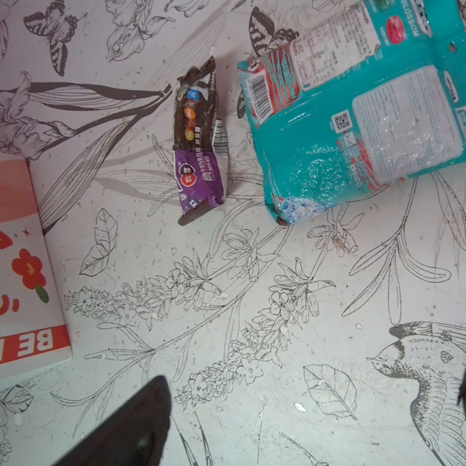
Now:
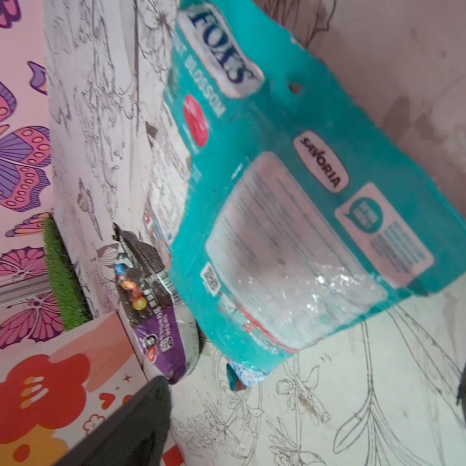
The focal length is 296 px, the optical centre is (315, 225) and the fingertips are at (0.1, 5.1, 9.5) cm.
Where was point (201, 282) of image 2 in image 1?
[328, 122]
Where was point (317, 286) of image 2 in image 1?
[431, 139]
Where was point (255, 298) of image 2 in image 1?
[379, 139]
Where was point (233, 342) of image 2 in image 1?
[320, 174]
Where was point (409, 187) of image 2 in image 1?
out of view
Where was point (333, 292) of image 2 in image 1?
[437, 145]
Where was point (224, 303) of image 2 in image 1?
[345, 139]
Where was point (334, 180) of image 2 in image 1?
[456, 96]
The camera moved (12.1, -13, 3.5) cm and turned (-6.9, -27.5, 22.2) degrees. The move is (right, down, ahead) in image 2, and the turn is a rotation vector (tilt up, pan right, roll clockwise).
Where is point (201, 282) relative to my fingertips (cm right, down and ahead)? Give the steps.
Same point in image 1: (328, 122)
Lens distortion: small
Corrected for the turn = (328, 122) rotated by (6.9, 27.5, -22.2) degrees = (428, 38)
Parallax in y = 38 - 282 = -244 px
Pixels from centre = 38 - 225 = -187 px
Depth = (focal length * move down - pixels from centre * move ahead) / parallax = (296 * (-13) - (-187) * 3.5) / (-244) = (-3848 - (-654.5)) / (-244) = -3193.5 / (-244) = 13.1 cm
Right of the camera: about -5.0 cm
Down from the camera: about 2.3 cm
Offset = (right, down, depth) - fingertips = (-5.0, 2.3, 13.1) - (0.1, 5.1, 9.5) = (-5.1, -2.8, 3.6) cm
Between the fingers? no
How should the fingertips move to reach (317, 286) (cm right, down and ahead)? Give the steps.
Same point in image 1: (431, 139)
Lens distortion: small
Corrected for the turn = (431, 139) rotated by (6.9, 27.5, -22.2) degrees = (586, -33)
Parallax in y = -33 - 286 = -319 px
Pixels from centre = -33 - 225 = -258 px
Depth = (focal length * move down - pixels from centre * move ahead) / parallax = (296 * (-13) - (-258) * 3.5) / (-319) = (-3848 - (-903)) / (-319) = -2945 / (-319) = 9.2 cm
Right of the camera = (x - centre x) * depth / focal length = (317 - 315) * 9.2 / 296 = 0.1 cm
Down from the camera = (y - centre y) * depth / focal length = (286 - 225) * 9.2 / 296 = 1.9 cm
Offset = (right, down, depth) - fingertips = (0.1, 1.9, 9.2) - (0.1, 5.1, 9.5) = (0.0, -3.2, -0.3) cm
Between the fingers? no
